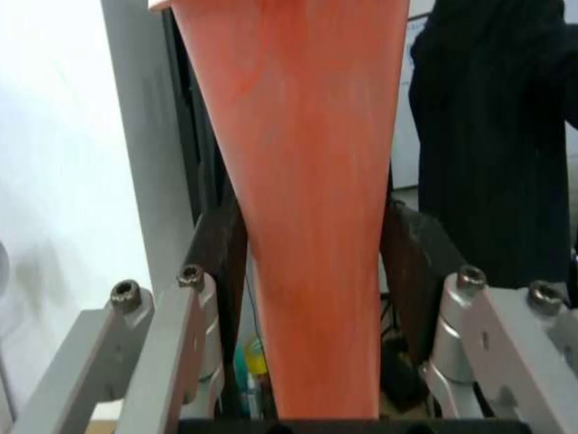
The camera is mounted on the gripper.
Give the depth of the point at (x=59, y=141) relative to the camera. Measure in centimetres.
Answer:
About 74.1 centimetres.
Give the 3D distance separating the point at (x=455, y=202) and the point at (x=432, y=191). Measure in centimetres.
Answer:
About 7.7 centimetres.
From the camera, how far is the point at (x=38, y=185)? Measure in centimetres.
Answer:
About 77.4 centimetres.
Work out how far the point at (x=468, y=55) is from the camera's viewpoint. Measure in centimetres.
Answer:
About 85.8 centimetres.
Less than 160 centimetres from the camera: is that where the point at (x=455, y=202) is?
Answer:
Yes.
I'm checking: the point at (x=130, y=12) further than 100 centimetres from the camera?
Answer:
No.
